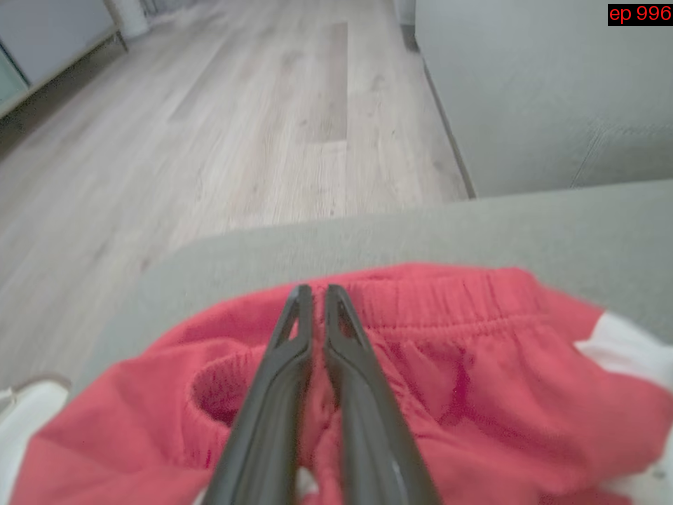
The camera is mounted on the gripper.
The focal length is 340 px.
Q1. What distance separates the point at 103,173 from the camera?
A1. 118.1cm.

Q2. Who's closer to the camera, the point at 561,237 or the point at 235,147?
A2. The point at 561,237.

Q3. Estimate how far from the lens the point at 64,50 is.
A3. 165.3cm.

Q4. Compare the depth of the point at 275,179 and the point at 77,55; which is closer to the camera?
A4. The point at 275,179.

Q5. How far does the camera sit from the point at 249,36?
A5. 199.1cm.

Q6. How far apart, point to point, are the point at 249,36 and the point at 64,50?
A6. 97.1cm.

